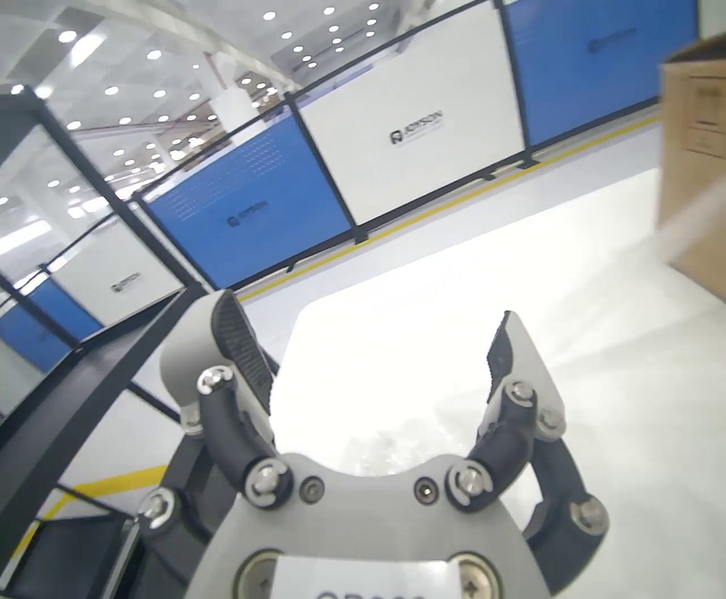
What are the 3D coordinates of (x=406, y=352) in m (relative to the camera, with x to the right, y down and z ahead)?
(0.039, 0.056, 0.288)

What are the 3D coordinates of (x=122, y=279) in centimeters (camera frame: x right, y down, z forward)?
(-230.2, -18.7, 240.3)

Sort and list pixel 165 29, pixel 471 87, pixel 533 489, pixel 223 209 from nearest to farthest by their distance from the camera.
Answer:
1. pixel 533 489
2. pixel 471 87
3. pixel 223 209
4. pixel 165 29

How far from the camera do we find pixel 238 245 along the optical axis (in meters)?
2.35

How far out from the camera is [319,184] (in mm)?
2110

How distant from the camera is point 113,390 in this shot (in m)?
0.30

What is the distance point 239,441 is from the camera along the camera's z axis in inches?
2.52

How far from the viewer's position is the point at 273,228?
2.29 metres

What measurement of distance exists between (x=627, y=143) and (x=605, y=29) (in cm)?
81.6

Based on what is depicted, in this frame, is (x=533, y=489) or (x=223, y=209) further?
(x=223, y=209)

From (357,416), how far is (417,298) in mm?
164

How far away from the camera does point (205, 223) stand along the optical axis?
2.21 m

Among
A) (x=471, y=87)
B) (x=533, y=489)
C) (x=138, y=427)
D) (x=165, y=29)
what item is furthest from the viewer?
(x=165, y=29)

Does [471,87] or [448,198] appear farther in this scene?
[448,198]

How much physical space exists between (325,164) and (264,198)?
1.840ft

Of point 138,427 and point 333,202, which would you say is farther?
point 333,202

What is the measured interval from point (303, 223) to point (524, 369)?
2.37 metres

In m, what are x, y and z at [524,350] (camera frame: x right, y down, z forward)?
(0.056, 0.019, 0.097)

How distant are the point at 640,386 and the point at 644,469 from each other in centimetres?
5.7

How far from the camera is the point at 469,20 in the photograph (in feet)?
5.24

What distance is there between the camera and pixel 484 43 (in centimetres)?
166.8

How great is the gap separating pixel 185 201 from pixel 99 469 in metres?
1.89

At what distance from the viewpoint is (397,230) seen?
2.20 metres
